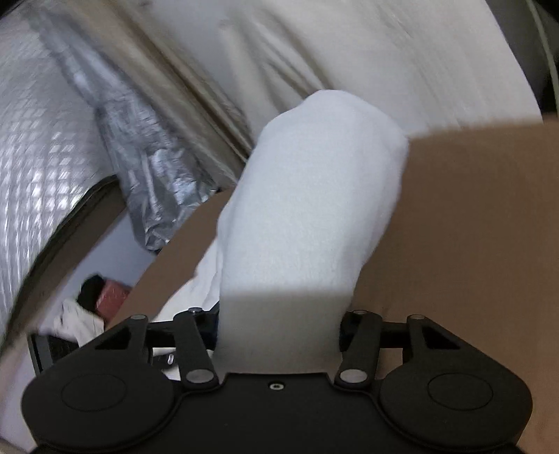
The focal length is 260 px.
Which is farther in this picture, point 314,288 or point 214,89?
point 214,89

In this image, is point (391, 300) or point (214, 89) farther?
point (214, 89)

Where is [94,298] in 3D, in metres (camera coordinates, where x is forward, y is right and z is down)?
(0.703, -0.609, 0.187)

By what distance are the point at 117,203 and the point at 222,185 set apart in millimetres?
508

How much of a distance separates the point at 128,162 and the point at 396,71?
3.534ft

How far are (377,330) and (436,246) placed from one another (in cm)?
20.8

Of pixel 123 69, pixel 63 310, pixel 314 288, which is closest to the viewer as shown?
pixel 314 288

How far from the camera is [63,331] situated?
59.4 centimetres

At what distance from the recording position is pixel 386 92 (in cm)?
50.5

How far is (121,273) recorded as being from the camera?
1.01 metres

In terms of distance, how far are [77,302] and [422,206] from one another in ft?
3.14

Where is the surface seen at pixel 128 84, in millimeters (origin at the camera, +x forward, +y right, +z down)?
(867, -658, -683)

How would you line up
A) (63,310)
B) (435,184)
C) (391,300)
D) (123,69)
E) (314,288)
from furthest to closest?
(123,69), (63,310), (435,184), (391,300), (314,288)

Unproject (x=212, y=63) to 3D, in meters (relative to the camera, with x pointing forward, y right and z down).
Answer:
(1.030, -0.321, -0.851)

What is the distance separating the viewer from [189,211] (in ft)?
3.73

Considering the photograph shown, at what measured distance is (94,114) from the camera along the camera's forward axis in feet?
2.72

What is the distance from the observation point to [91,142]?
77.7 cm

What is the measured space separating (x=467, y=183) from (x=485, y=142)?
105 mm

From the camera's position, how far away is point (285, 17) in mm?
480

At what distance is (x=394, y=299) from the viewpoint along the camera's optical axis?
23.8cm

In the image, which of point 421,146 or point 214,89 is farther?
point 214,89

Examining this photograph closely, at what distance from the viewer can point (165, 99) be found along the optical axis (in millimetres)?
960
